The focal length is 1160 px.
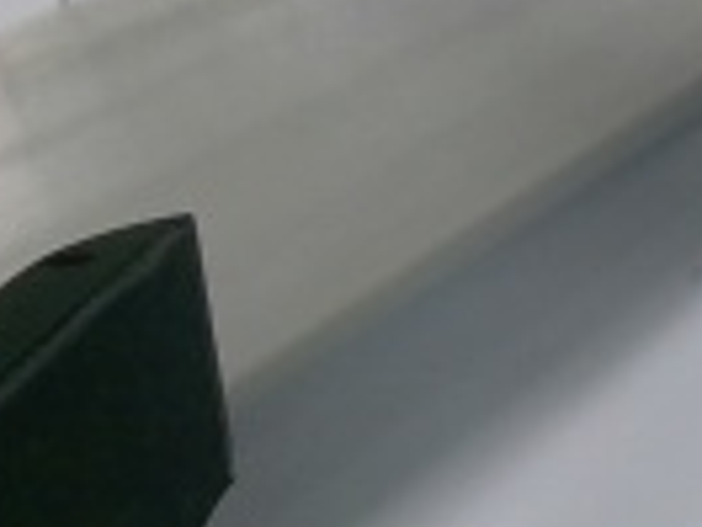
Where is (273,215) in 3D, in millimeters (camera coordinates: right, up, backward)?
(-17, 12, -298)

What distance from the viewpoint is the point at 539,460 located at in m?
0.257

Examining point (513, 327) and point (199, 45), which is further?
point (199, 45)

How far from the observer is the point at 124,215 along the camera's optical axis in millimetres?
301

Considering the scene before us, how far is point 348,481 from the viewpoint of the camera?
25.7 centimetres

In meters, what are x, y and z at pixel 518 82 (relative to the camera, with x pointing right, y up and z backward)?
(0.049, 0.052, -0.334)

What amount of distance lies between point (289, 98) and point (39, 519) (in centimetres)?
26.0

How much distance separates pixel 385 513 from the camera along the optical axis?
0.821 feet

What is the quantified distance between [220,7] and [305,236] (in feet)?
0.348

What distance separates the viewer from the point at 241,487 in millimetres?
259

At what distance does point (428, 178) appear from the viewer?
0.305 metres

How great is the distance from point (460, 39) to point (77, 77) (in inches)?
4.20

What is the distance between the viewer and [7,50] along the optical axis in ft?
1.168

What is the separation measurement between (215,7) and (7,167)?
0.085m

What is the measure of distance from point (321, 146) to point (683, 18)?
0.125 meters

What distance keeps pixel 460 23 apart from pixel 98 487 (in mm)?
289

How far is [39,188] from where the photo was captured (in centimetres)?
31.0

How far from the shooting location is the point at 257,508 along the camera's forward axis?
25.4 centimetres

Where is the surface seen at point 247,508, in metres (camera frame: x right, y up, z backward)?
(-0.021, -0.052, -0.255)
